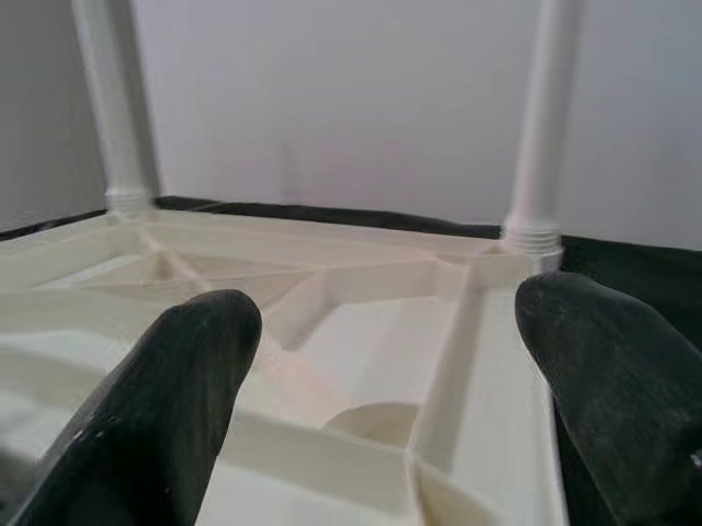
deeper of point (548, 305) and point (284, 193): point (284, 193)
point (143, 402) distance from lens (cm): 6
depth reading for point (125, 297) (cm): 33
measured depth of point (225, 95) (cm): 79
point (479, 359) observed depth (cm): 27
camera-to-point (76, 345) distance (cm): 29
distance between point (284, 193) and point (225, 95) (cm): 21
